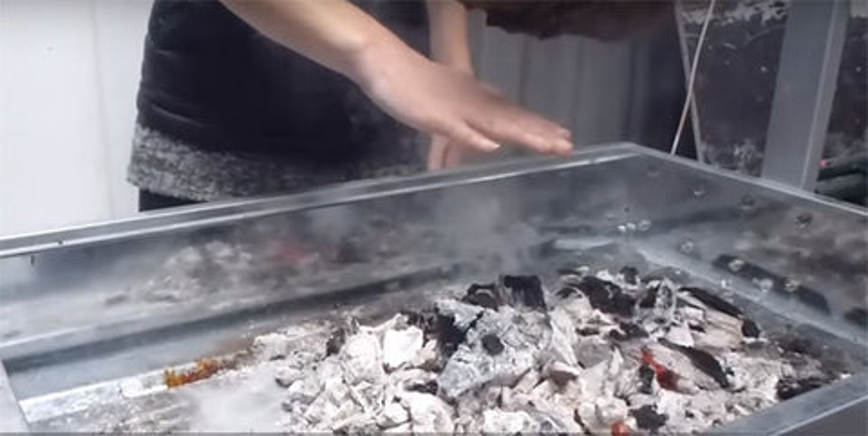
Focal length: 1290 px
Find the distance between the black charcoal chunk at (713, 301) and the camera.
115.3cm

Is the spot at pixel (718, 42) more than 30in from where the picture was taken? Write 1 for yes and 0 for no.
1

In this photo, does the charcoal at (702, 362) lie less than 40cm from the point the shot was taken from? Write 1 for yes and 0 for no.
0

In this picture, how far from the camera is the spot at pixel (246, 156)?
124.3cm

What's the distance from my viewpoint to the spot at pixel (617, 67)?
157.4cm

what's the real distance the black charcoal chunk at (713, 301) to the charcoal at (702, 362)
11.2cm

